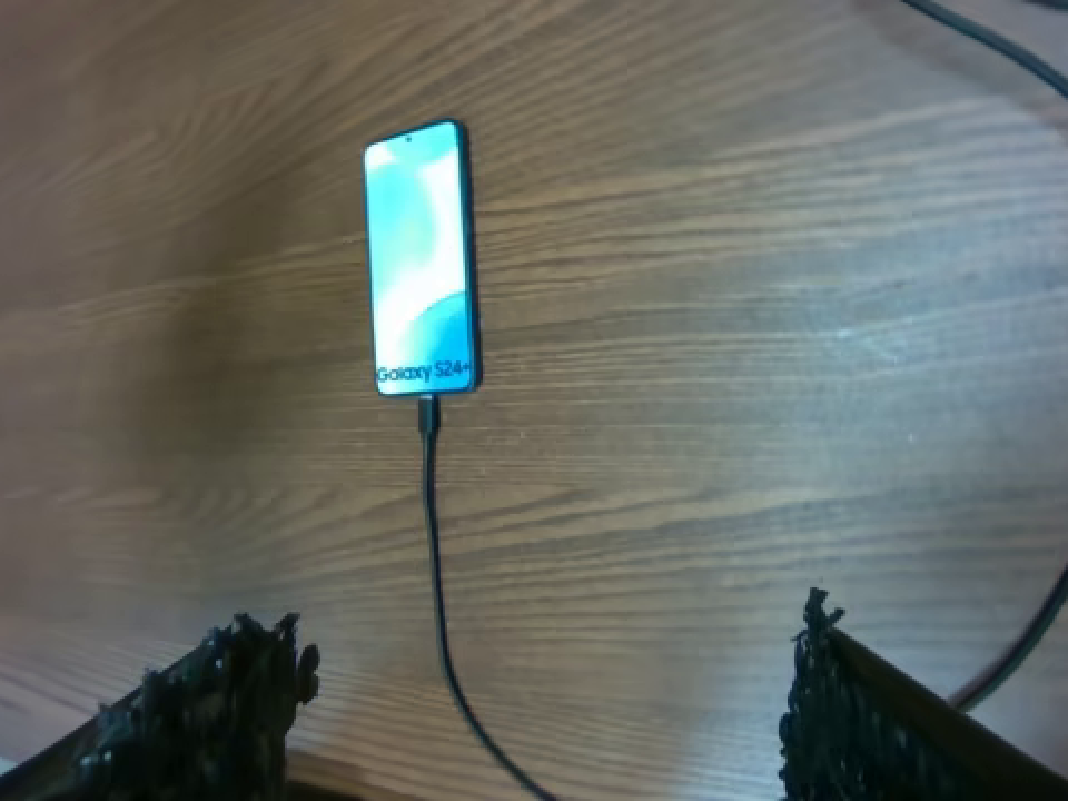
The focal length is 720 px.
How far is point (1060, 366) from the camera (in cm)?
28.5
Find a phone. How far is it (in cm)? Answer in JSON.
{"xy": [414, 163], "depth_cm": 42.8}
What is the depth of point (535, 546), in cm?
40.3
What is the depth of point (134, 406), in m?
0.583
